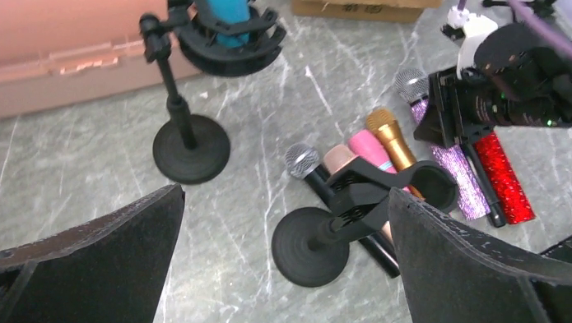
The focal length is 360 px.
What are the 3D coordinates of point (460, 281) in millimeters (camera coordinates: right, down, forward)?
(41, 28, 82)

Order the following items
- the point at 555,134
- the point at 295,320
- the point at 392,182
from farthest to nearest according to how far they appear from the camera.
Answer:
the point at 555,134, the point at 295,320, the point at 392,182

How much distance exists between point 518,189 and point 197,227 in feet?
1.591

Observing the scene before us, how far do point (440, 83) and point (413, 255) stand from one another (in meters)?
0.372

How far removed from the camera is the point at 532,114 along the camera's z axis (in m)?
0.352

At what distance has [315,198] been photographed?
53.0cm

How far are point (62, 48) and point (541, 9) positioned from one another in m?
0.760

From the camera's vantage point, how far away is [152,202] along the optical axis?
0.122 meters

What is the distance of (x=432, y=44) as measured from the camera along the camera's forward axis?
66.1cm

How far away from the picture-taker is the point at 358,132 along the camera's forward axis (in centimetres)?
57.7

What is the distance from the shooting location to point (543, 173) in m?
0.590

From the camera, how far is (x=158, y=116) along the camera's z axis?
0.547 m

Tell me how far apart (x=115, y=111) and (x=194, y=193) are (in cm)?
17.8

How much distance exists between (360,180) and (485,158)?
410 millimetres

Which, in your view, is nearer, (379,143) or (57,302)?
(57,302)

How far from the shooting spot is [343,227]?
10.05 inches

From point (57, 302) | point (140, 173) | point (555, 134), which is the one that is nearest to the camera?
point (57, 302)

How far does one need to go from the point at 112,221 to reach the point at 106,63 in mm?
415

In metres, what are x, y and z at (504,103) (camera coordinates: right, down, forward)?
(0.240, -0.064, 0.378)

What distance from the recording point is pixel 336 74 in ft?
2.006

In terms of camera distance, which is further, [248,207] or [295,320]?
[248,207]

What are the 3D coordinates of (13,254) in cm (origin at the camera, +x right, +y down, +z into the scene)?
(-6.0, 2.0, 8.0)
